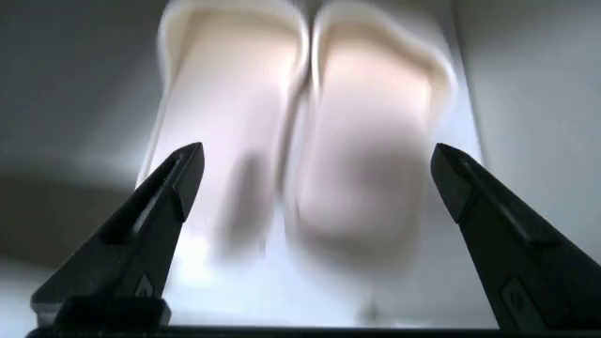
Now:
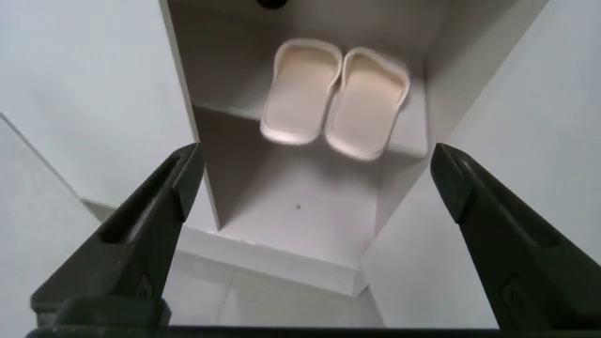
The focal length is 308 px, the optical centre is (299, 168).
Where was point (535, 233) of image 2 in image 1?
on the gripper
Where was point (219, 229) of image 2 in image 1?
hidden
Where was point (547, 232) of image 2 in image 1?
on the gripper
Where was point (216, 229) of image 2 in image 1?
hidden
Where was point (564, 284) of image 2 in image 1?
on the gripper
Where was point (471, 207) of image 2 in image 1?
on the gripper
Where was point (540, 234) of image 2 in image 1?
on the gripper
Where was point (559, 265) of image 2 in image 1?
on the gripper
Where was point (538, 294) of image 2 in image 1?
on the gripper
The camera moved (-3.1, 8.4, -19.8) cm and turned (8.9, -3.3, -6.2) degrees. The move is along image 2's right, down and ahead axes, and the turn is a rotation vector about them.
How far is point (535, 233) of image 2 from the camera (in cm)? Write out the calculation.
Same point in image 1: it moves with the camera, so can't triangulate
Depth by eye ≈ 8.1 cm
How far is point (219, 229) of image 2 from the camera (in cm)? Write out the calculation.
Same point in image 1: hidden, so can't triangulate
Depth by eye ≈ 50.2 cm
